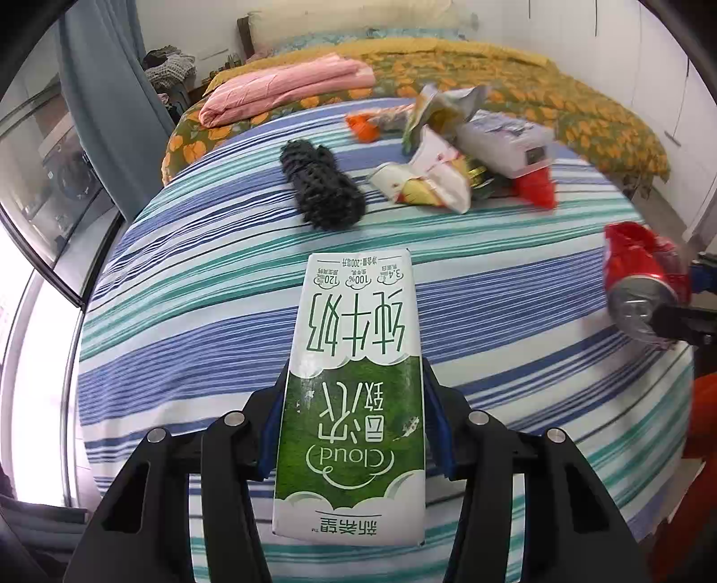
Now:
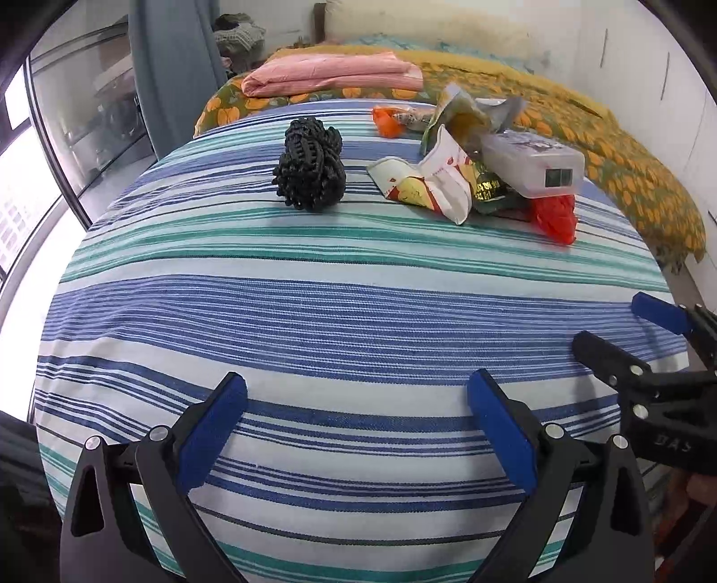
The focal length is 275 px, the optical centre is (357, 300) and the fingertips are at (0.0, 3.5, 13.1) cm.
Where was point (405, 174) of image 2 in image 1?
[405, 177]
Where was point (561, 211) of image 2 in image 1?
[542, 182]
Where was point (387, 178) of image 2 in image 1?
[390, 184]
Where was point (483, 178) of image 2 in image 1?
[470, 166]
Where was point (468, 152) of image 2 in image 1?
[454, 146]
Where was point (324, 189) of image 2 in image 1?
[350, 209]
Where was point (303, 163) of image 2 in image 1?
[326, 188]
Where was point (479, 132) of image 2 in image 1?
[454, 124]
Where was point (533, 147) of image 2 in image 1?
[509, 132]
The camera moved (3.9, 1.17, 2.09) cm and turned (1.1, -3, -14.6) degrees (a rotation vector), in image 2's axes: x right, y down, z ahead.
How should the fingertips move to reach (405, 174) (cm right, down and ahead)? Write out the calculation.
Match in image 1: (405, 177)
Lens distortion: small
Corrected for the turn = (405, 177) rotated by (-1.1, 3, 14.6) degrees = (449, 200)
Disparity in x = 449 − 405 = 44 px
Pixels from centre = 449 − 357 = 92 px
Depth = (focal length × move right − pixels from centre × move ahead) ÷ disparity = (275 × 3.9 − 92 × 2.09) ÷ 44 = (1072.5 − 192.28) ÷ 44 = 880.22 ÷ 44 = 20.0 cm
Right of the camera ≈ 3.8 cm
Down from the camera ≈ -10.0 cm
From the fingertips = (right, down, depth) − fingertips = (3.8, -10.0, 20.0) − (0.0, 3.5, 13.1) = (3.8, -13.5, 6.9) cm
Between the fingers? no
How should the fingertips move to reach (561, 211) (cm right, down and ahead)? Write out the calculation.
Match in image 1: (542, 182)
Lens distortion: too large to triangulate
Estimated depth ≈ 15.4 cm
Right of the camera ≈ 15.1 cm
Down from the camera ≈ -6.6 cm
From the fingertips = (right, down, depth) − fingertips = (15.1, -6.6, 15.4) − (0.0, 3.5, 13.1) = (15.1, -10.1, 2.3) cm
Between the fingers? no
